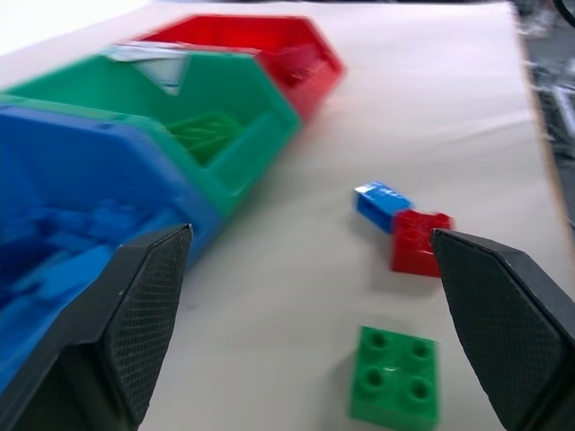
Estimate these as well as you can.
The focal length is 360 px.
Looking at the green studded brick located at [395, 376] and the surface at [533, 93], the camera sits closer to the green studded brick located at [395, 376].
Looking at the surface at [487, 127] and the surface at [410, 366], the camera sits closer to the surface at [410, 366].
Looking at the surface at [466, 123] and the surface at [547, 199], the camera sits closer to the surface at [547, 199].
